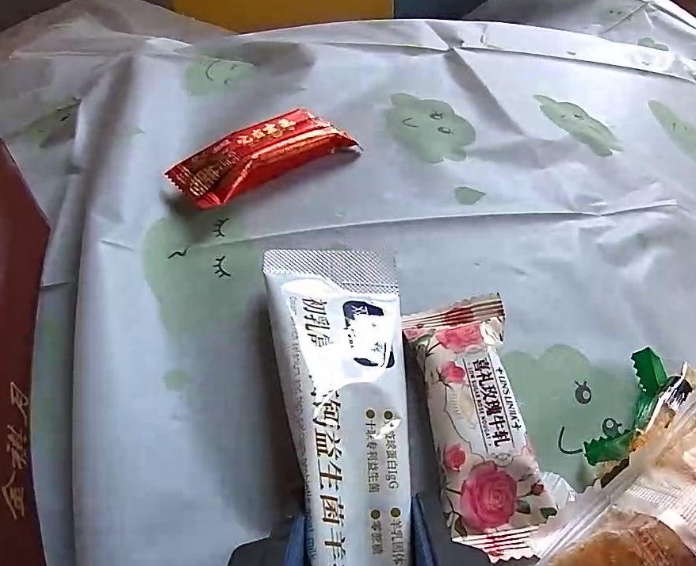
For this image, determine the depth of the pale cloud-print cloth @ [598, 219]. Measure in mm. No need to be exact. Answer in a sentence.
That's 193 mm.
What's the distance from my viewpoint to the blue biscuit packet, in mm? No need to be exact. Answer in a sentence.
No blue biscuit packet in view, so I can't say.
Report the point-to-point distance between the spot at pixel [385, 86] and the rose-print packet @ [476, 426]. Measure in mm. No need to be exact. Tell me briefly.
About 204 mm, straight-line.
